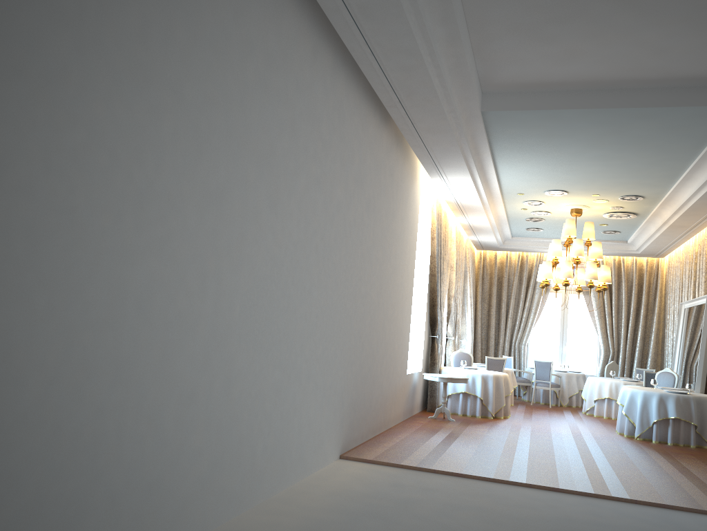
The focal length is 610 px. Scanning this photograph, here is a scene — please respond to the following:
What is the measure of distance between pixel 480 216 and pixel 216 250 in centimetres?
967

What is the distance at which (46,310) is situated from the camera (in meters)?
2.72

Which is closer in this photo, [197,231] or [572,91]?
[197,231]

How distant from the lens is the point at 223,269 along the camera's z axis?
4.20 m

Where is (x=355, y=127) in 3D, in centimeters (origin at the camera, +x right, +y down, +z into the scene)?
(3, -155, 690)

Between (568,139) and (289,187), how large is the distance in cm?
500

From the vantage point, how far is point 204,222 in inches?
155

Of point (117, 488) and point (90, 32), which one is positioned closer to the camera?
point (90, 32)

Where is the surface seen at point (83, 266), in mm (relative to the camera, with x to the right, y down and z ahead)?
(-1289, 5, 2919)

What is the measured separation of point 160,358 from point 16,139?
1505 mm

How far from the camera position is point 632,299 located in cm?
1653

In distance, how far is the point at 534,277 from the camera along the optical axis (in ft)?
56.9

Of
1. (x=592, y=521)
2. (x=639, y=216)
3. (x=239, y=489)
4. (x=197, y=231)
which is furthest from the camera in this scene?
(x=639, y=216)

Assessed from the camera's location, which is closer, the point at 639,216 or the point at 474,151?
the point at 474,151

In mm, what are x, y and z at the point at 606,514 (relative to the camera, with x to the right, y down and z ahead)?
(2290, 2253, 5542)

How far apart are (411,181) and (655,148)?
3554 millimetres

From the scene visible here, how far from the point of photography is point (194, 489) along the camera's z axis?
157 inches

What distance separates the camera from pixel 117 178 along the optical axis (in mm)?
3117

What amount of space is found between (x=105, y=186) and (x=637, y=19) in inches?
203

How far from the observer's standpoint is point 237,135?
4290 millimetres

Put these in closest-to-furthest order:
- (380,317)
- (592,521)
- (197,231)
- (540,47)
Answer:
(197,231) → (592,521) → (540,47) → (380,317)

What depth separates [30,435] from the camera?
2665 millimetres

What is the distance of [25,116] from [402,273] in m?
7.35
